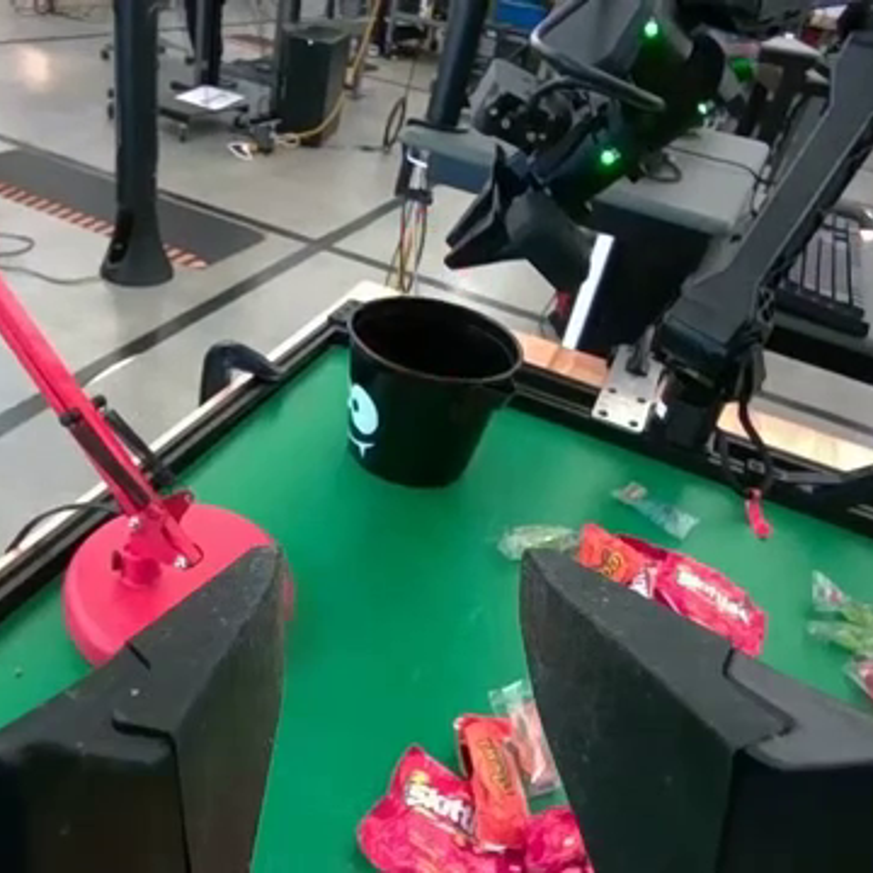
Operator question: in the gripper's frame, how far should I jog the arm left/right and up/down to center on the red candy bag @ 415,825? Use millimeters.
right by 32mm / down by 274mm
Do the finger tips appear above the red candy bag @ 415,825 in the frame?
yes
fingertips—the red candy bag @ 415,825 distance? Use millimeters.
354mm
